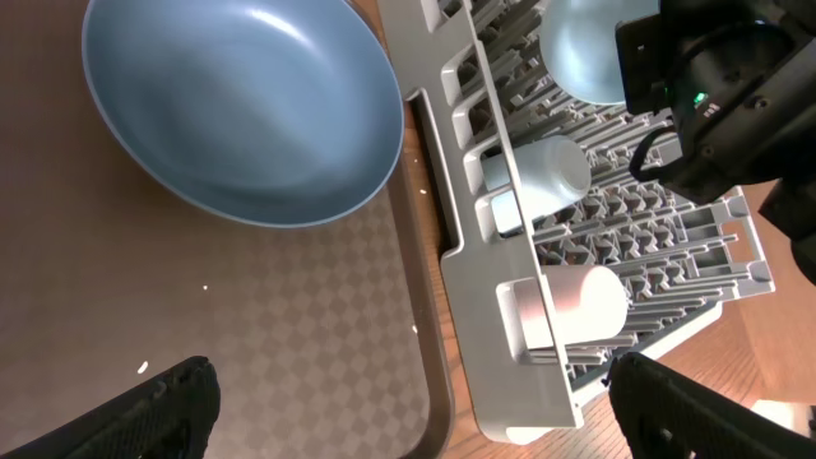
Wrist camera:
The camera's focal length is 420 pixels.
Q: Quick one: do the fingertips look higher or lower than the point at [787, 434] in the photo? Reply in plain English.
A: The fingertips are higher in the photo.
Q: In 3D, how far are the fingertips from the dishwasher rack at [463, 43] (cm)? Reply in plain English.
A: Looks like 30.3cm.
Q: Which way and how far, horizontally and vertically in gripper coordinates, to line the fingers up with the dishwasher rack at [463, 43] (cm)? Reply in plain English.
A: It's 4.2cm to the right and 6.1cm up in the gripper's frame.
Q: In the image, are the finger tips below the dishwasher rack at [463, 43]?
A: Yes.
